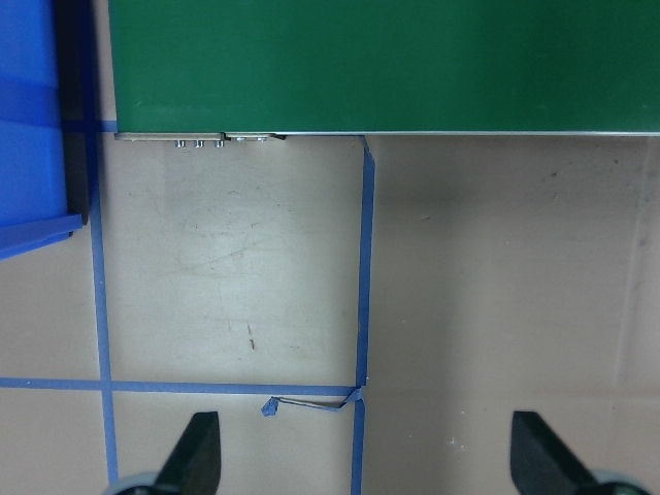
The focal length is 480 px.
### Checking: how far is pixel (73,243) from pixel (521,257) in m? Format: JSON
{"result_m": 0.401}

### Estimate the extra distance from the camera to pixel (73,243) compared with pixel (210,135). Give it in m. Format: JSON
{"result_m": 0.087}

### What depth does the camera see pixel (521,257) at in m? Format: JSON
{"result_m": 0.429}

